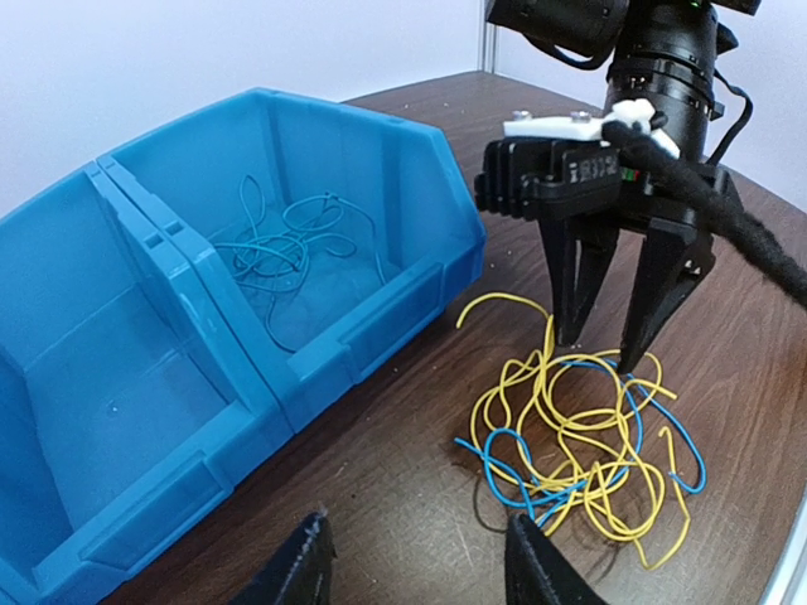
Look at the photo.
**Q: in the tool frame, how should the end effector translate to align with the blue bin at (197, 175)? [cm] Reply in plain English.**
18.1 centimetres left and 6.5 centimetres up should do it.

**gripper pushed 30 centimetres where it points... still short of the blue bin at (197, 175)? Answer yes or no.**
No

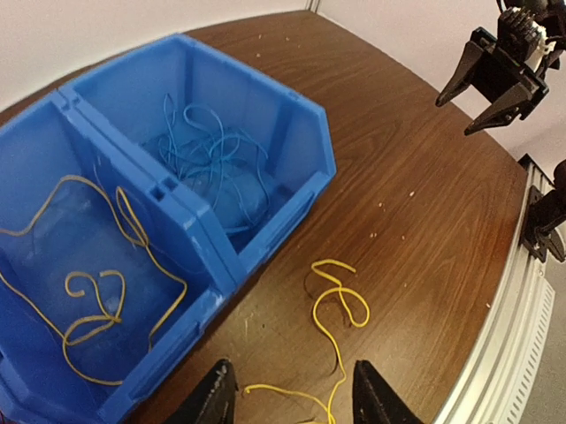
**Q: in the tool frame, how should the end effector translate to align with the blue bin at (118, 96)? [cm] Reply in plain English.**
18.5 centimetres left and 9.9 centimetres up should do it.

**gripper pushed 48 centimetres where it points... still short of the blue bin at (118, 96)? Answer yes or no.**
No

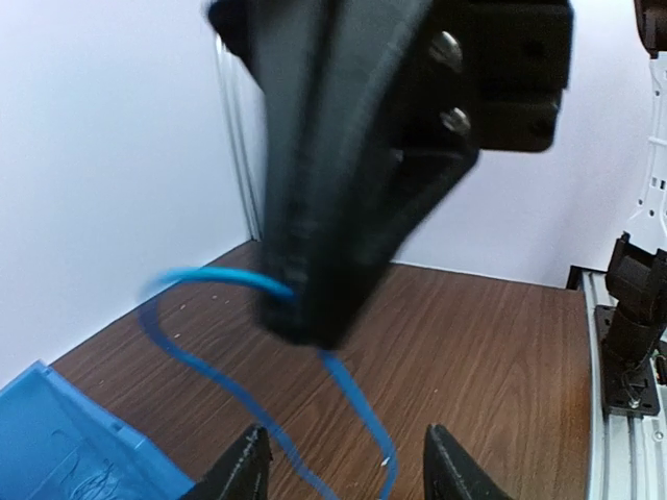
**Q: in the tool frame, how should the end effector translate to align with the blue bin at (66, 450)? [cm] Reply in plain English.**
30.6 centimetres left and 21.3 centimetres down should do it.

